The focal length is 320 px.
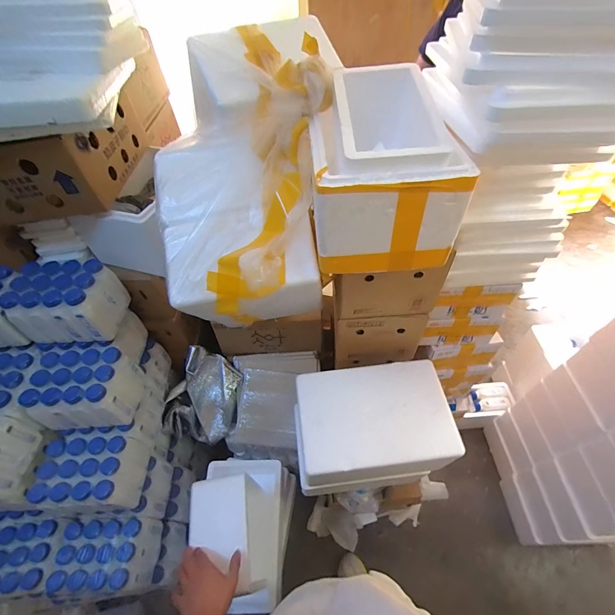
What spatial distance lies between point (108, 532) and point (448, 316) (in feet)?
3.294

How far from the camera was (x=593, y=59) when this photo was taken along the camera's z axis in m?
0.382

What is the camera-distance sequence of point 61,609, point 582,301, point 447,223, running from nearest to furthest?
point 447,223 < point 61,609 < point 582,301

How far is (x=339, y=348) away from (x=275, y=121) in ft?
1.782

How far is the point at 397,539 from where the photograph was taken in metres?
1.232

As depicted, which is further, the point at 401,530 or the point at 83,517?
the point at 401,530

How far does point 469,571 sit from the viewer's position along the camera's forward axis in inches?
46.65

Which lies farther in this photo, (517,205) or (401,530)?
(401,530)

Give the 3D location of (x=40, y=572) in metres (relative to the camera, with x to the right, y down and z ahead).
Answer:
(-0.625, 0.621, 0.752)

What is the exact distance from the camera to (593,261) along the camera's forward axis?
201.6 cm

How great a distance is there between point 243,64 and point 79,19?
0.926 m

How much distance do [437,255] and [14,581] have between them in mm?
1176

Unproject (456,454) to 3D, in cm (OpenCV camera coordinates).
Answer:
(31.6, 31.2, 68.2)

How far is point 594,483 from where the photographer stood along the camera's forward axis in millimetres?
908

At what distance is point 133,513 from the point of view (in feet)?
2.706

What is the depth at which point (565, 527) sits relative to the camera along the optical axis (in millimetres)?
1015

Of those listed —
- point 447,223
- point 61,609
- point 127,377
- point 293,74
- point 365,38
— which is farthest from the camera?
point 365,38

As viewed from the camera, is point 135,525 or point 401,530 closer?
point 135,525

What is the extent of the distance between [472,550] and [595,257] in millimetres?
1890

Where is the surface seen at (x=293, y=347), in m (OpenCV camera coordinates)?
(-0.048, 0.136, 1.091)

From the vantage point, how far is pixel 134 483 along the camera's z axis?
2.635 feet

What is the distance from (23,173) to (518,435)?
65.79 inches

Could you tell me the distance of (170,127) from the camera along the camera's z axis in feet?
3.710
